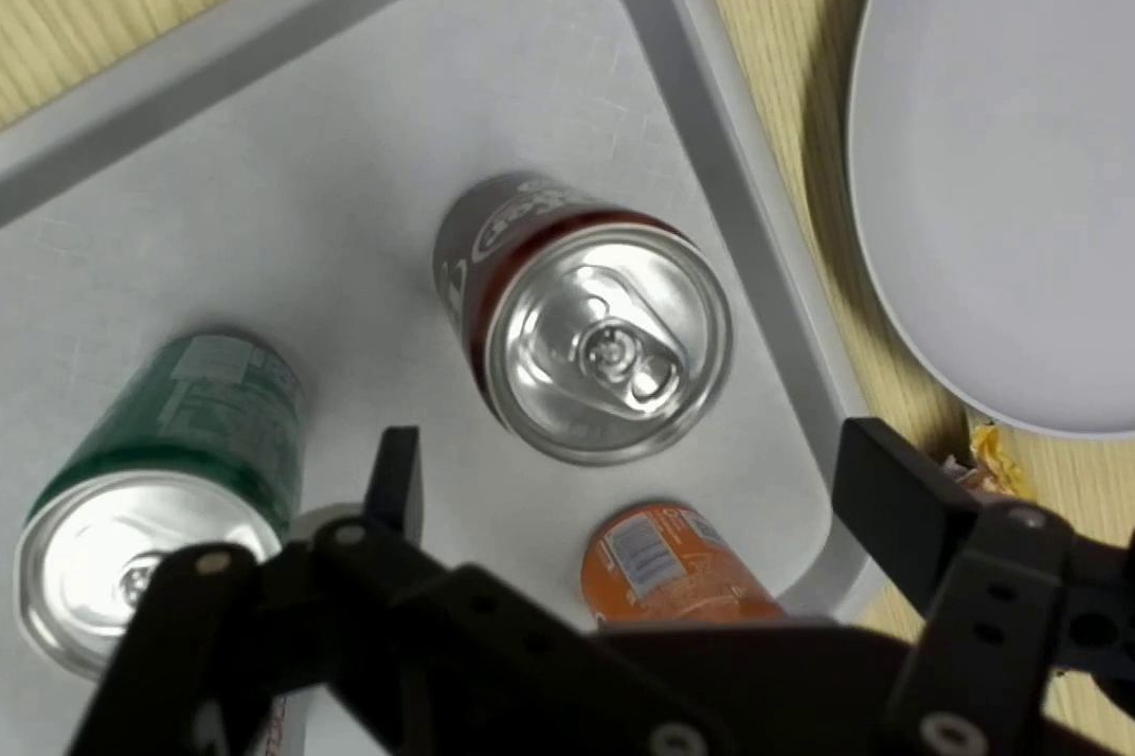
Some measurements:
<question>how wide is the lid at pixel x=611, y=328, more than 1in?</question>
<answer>Yep</answer>
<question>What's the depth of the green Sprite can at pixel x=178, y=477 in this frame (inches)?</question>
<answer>6.1in</answer>
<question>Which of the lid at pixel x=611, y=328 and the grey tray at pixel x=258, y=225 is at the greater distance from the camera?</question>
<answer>The grey tray</answer>
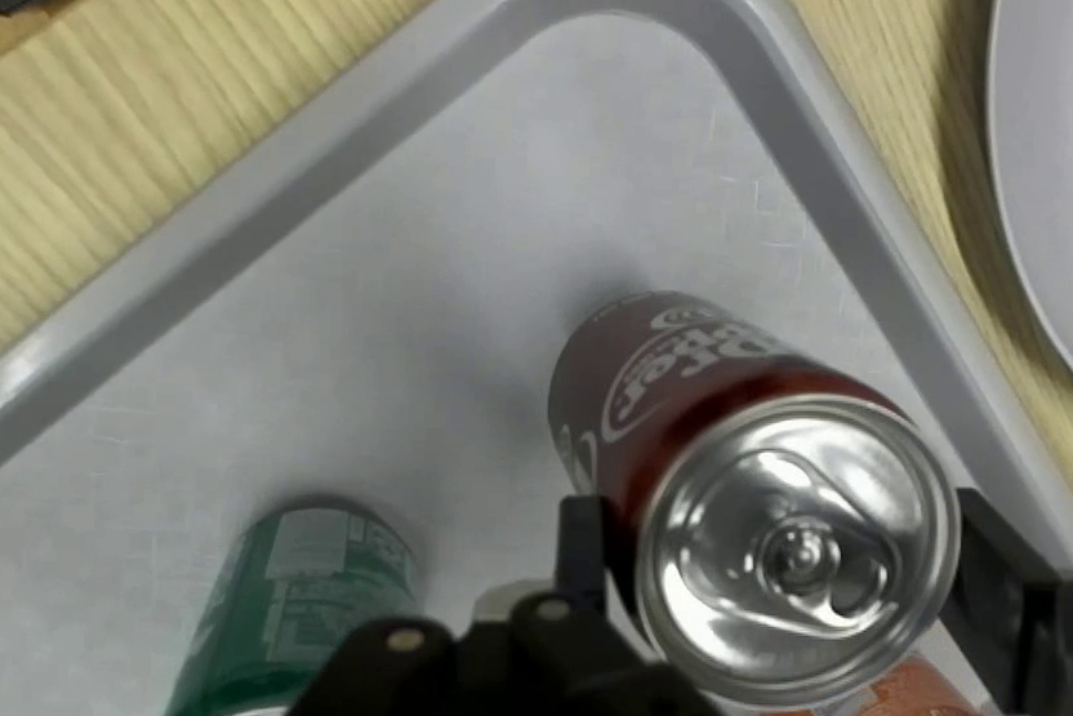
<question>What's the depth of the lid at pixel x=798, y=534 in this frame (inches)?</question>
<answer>5.9in</answer>
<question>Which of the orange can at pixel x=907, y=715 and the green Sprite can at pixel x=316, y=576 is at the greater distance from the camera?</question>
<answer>The orange can</answer>
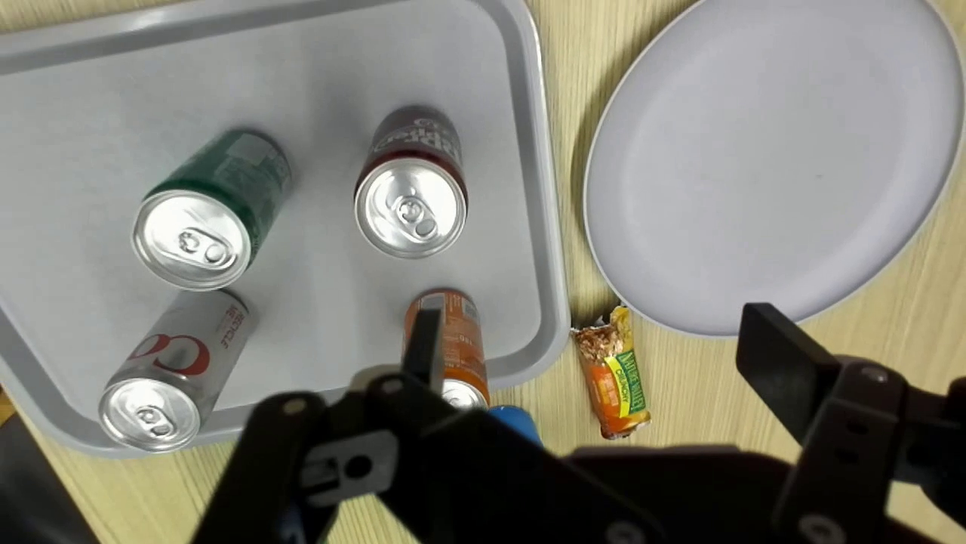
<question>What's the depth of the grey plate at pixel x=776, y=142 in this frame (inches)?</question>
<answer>15.0in</answer>
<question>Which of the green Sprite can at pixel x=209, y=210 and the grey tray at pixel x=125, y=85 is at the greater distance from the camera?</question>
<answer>The grey tray</answer>
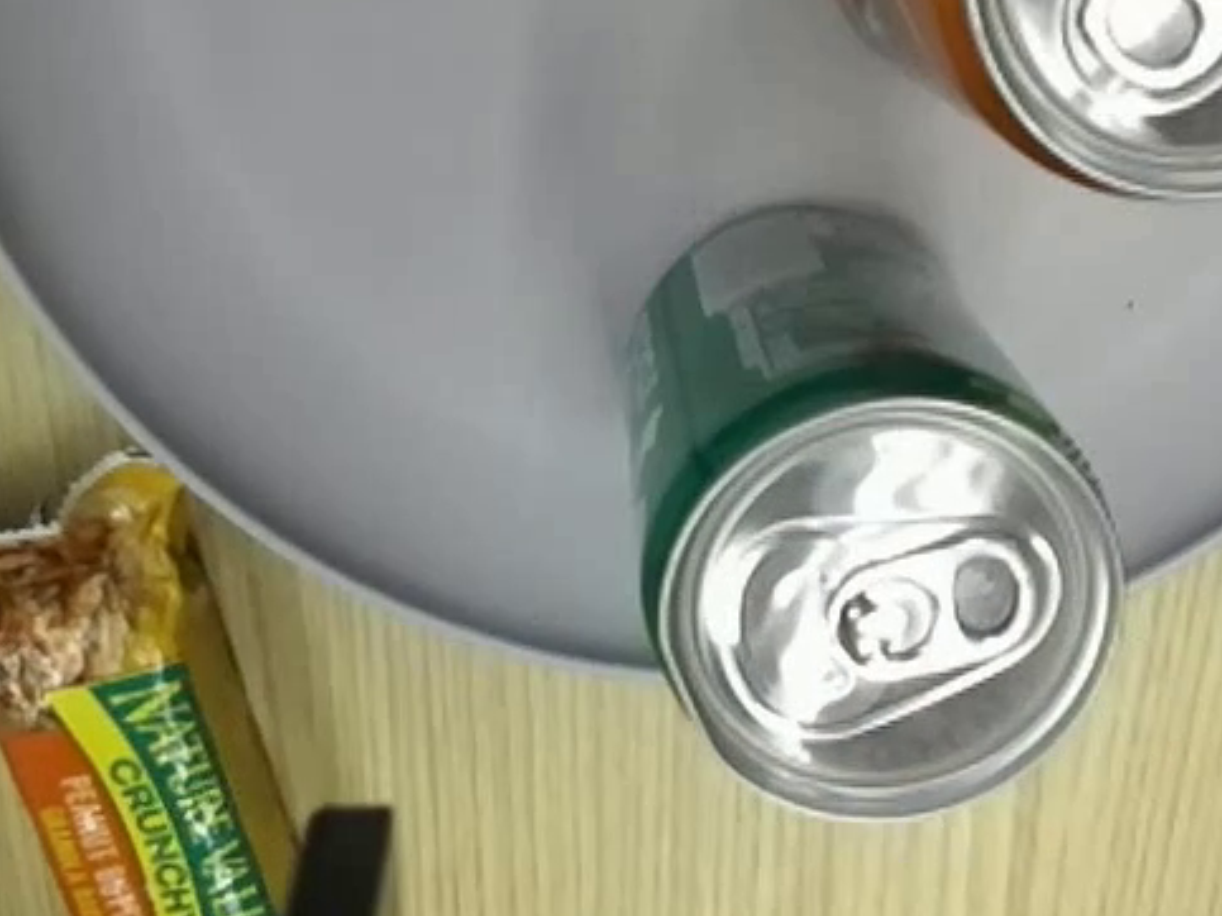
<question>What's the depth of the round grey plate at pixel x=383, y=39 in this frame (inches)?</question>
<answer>11.5in</answer>
